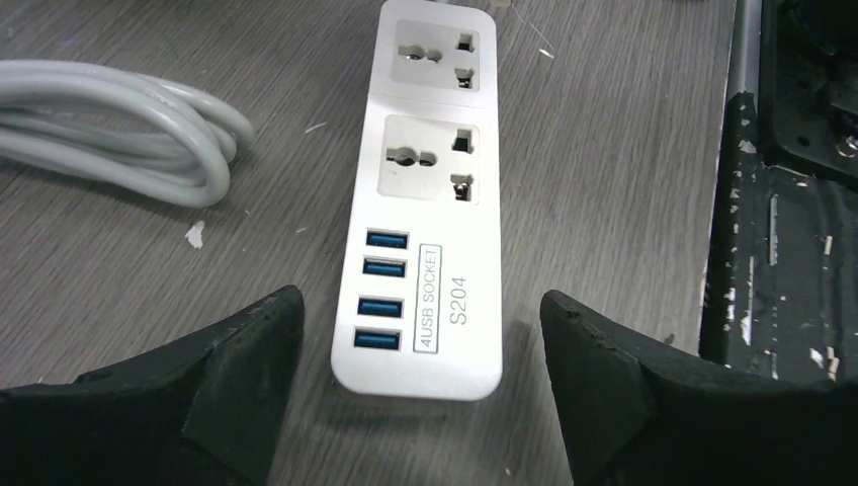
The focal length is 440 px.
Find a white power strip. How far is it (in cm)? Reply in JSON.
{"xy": [418, 338], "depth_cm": 12.4}
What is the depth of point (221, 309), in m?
0.15
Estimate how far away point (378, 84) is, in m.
0.16
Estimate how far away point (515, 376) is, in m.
0.15
